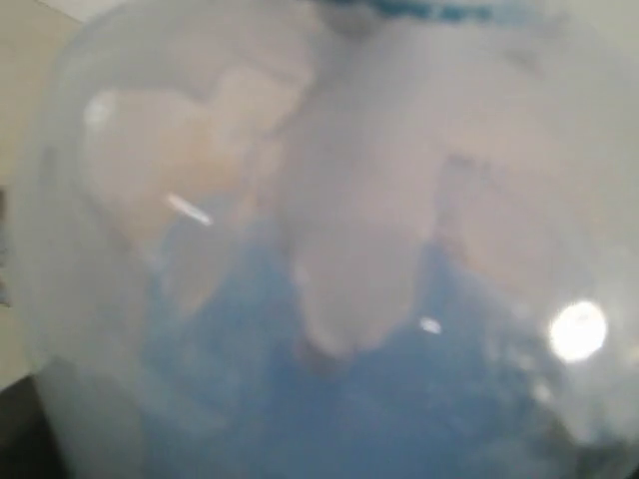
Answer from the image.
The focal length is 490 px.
(1) What is the depth value of the spot at pixel column 590, row 15? Report lengths in centimeters. No need to be exact. Tell me briefly.
Solution: Roughly 30 centimeters from the viewpoint.
(2) Depth to the spot at pixel column 21, row 32, please. Report lengths in centimeters. No need to be exact. Answer in a sentence.
Solution: It's roughly 44 centimeters from the lens.
(3) What's the depth of the spot at pixel column 631, row 44 in this frame? Report lengths in centimeters. No need to be exact. Tell me briefly.
Solution: Roughly 29 centimeters from the viewpoint.
(4) What is the depth value of the spot at pixel column 624, row 39? Report lengths in centimeters. No need to be exact. Answer in a sentence.
Solution: The spot at pixel column 624, row 39 sits about 30 centimeters away.
